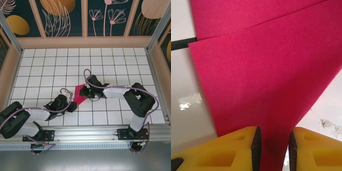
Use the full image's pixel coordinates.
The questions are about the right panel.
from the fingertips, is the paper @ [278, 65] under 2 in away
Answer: yes
